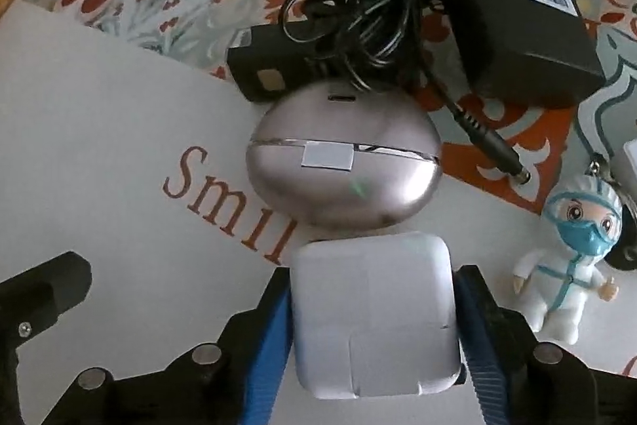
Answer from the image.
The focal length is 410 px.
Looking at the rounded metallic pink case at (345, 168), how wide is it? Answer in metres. about 0.061 metres
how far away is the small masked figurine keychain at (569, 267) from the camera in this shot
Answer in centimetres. about 10.6 centimetres
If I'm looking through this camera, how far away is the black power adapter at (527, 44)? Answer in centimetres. about 11.3 centimetres
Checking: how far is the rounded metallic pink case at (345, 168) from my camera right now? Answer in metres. about 0.115 metres
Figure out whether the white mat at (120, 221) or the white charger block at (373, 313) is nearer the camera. the white charger block
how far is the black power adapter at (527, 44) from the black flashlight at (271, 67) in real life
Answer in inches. about 3.5 inches
